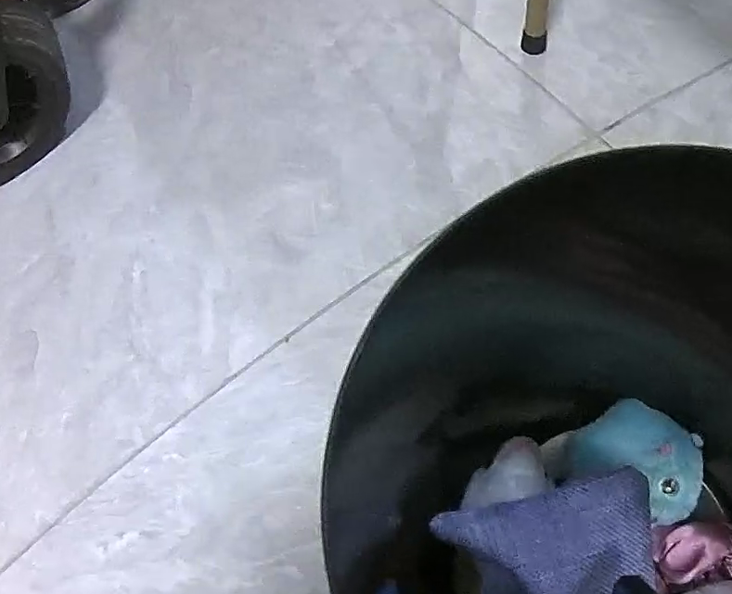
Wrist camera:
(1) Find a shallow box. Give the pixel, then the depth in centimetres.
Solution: I don't see any shallow box in this image.
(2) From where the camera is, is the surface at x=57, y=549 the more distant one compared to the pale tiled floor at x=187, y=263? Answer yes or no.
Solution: no
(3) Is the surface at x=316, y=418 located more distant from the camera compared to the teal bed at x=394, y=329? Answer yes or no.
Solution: I can't spot any teal bed.
